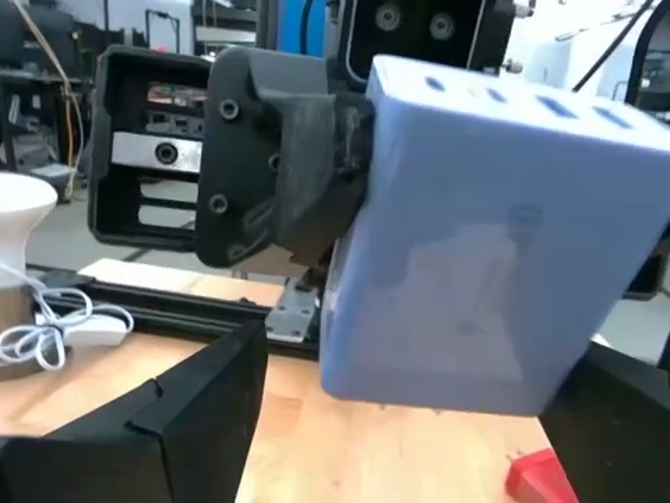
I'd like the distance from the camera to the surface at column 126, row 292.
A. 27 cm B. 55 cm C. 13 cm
B. 55 cm

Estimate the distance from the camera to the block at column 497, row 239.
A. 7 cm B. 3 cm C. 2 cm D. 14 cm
A. 7 cm

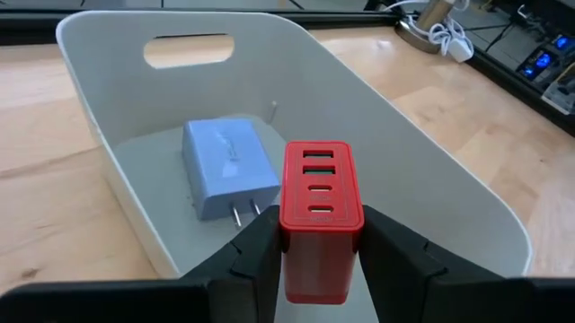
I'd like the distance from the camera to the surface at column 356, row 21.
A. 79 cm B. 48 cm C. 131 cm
B. 48 cm

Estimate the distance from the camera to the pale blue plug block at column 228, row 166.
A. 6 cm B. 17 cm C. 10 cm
B. 17 cm

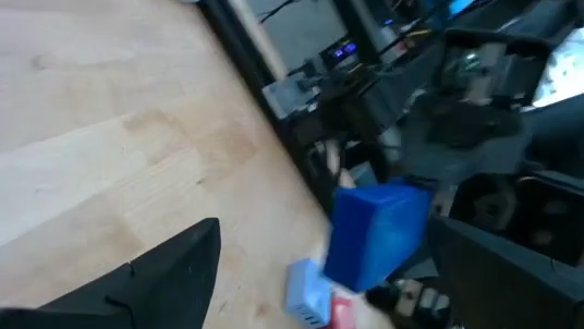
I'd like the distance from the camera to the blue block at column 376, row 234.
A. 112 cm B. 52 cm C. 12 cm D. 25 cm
C. 12 cm

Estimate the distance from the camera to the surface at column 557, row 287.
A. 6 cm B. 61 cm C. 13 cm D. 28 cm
A. 6 cm

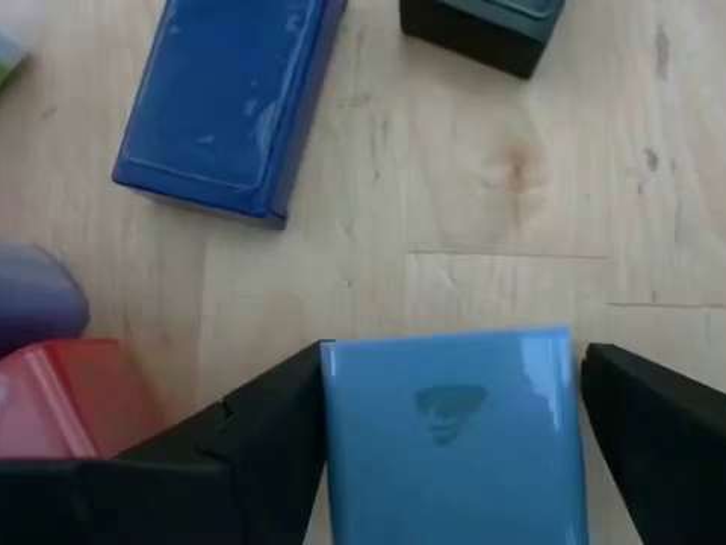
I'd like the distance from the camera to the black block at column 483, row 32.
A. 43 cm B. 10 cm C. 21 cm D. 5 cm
B. 10 cm

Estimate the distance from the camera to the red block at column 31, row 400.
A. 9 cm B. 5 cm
A. 9 cm

